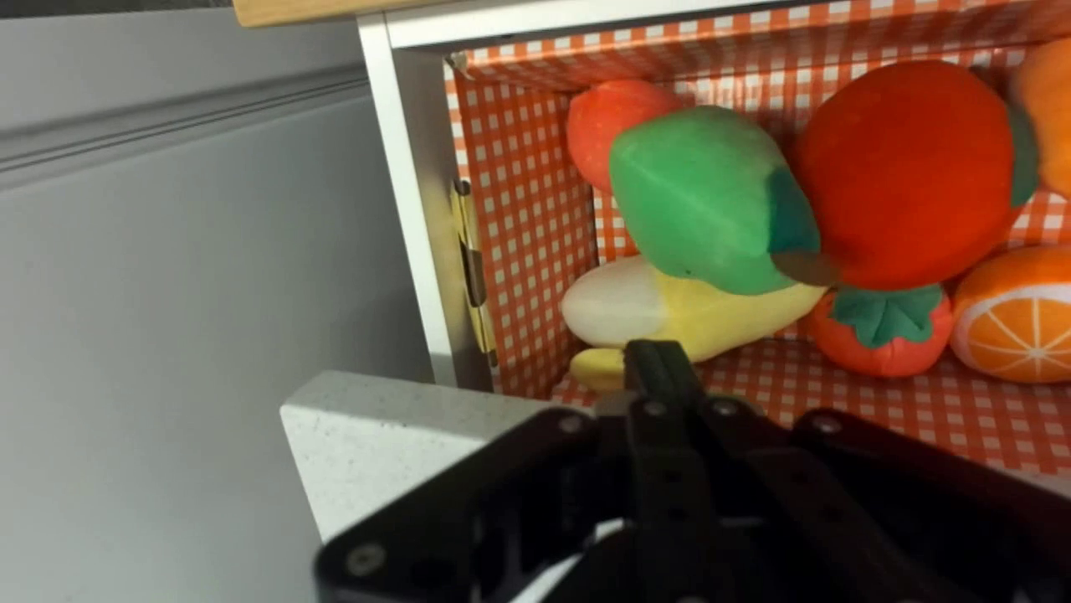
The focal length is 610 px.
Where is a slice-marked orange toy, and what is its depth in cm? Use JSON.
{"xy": [1025, 322], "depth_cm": 23.5}
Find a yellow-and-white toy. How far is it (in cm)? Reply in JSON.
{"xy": [729, 318], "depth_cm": 26.6}
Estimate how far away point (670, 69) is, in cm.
24.6
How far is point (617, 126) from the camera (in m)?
0.255
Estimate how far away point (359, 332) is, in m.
0.414
